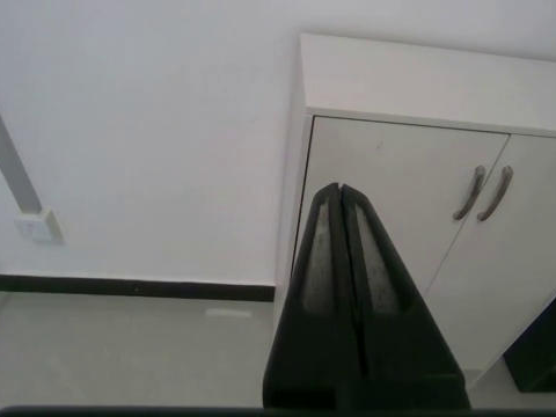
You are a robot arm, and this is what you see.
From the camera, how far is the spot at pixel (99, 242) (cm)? about 95.5 cm
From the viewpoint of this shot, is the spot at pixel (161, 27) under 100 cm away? yep
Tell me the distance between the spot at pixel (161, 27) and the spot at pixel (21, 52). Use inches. about 9.4 in
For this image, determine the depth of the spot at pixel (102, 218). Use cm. about 89.9 cm
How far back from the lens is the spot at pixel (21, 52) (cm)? about 65.8 cm
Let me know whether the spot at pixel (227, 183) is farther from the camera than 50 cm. yep
